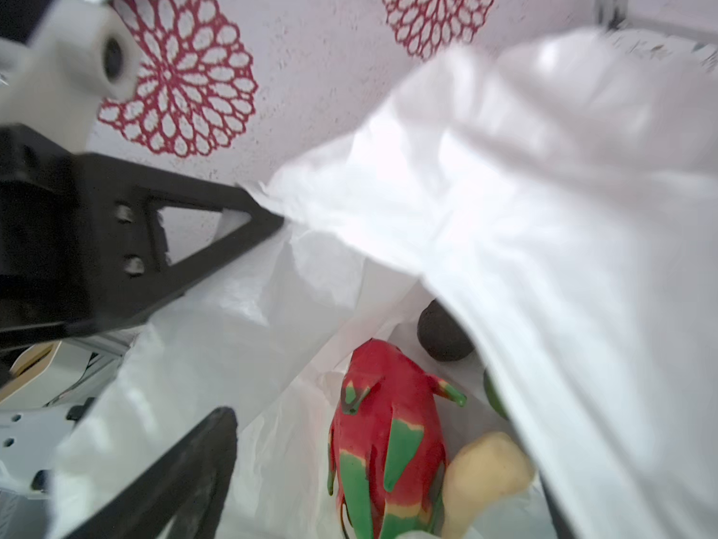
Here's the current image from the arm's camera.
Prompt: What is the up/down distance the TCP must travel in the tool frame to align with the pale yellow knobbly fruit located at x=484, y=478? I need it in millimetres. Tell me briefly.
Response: 137 millimetres down.

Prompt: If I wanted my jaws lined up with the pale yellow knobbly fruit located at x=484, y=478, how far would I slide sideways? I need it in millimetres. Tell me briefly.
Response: Looks like 65 millimetres right.

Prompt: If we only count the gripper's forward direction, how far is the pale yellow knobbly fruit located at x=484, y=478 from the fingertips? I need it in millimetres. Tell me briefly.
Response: The pale yellow knobbly fruit located at x=484, y=478 is 62 millimetres ahead.

